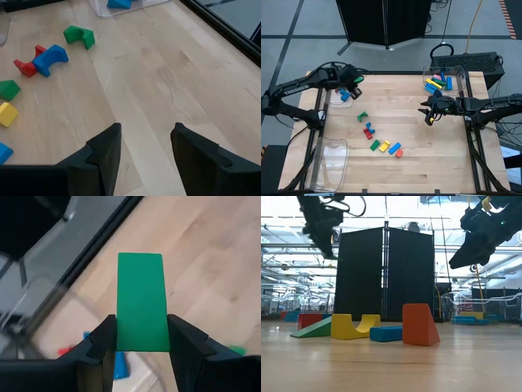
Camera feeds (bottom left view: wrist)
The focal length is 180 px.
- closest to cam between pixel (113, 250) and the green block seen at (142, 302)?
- That's the green block seen at (142, 302).
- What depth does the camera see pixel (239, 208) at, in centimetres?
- 31.4 cm or so.
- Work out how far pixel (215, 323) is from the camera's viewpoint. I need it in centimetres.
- 29.3 cm or so.
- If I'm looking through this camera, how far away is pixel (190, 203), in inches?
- Roughly 13.2 in.
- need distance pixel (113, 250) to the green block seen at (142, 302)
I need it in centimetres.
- Around 27.0 cm.
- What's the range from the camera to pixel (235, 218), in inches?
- I'd say 12.3 in.
